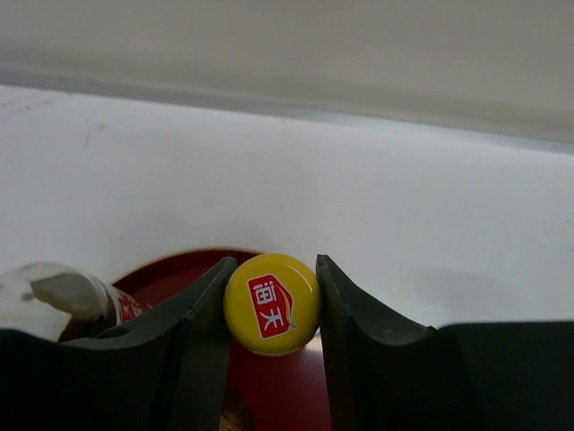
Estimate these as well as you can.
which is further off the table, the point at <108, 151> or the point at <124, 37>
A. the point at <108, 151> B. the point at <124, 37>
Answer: B
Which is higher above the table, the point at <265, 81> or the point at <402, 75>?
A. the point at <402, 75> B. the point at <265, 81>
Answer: A
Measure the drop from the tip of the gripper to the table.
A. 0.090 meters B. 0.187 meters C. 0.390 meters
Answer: B
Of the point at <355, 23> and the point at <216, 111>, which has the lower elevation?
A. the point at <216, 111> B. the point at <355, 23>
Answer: A
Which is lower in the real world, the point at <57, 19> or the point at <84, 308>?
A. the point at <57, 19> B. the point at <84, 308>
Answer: A
